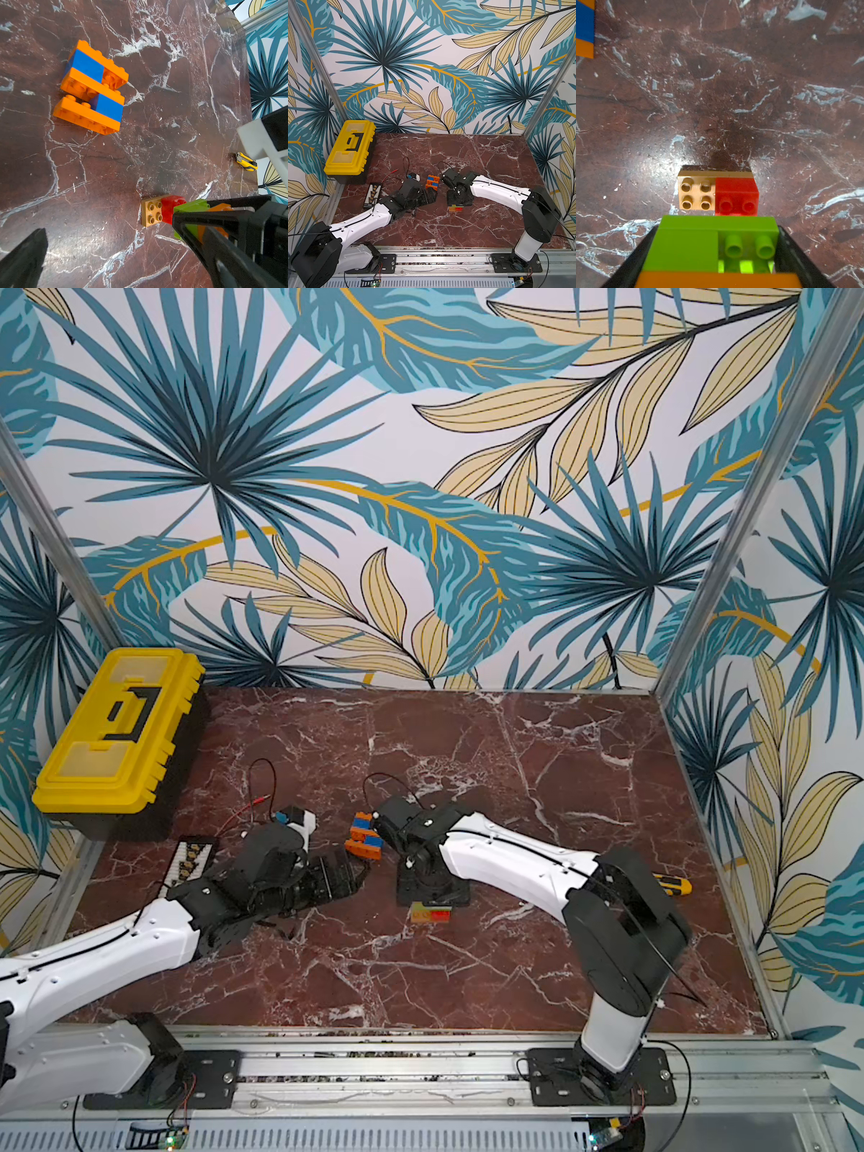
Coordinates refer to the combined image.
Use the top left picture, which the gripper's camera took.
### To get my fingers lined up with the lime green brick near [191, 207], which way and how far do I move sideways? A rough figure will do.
right by 8 centimeters

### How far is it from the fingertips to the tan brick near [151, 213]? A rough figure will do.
approximately 14 centimeters

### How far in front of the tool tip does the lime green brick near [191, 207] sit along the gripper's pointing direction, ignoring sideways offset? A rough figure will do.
approximately 8 centimeters

